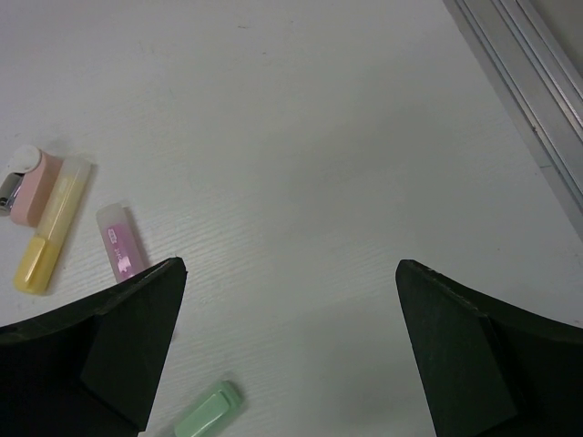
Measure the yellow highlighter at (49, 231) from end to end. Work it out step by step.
True size ≈ 11.6 cm
Endpoints: (26, 292), (78, 158)
Size in pixels = √((78 - 26)² + (292 - 158)²) = 144 px
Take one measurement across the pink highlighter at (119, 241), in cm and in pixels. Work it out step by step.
True size ≈ 2.2 cm
Endpoints: (106, 246), (134, 236)
Size in pixels = √((134 - 106)² + (246 - 236)²) = 30 px
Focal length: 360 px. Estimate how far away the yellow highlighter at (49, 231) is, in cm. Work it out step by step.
Depth = focal length × true size / size in pixels = 360 × 11.6 / 144 = 29.0 cm
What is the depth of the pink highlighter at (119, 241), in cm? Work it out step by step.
Depth = focal length × true size / size in pixels = 360 × 2.2 / 30 = 26.4 cm
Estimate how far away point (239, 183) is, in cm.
29.5
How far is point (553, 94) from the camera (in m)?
0.30
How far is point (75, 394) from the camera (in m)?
0.08
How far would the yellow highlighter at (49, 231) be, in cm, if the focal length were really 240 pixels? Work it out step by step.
Depth = focal length × true size / size in pixels = 240 × 11.6 / 144 = 19.3 cm
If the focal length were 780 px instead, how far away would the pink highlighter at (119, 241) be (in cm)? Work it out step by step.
Depth = focal length × true size / size in pixels = 780 × 2.2 / 30 = 57.2 cm
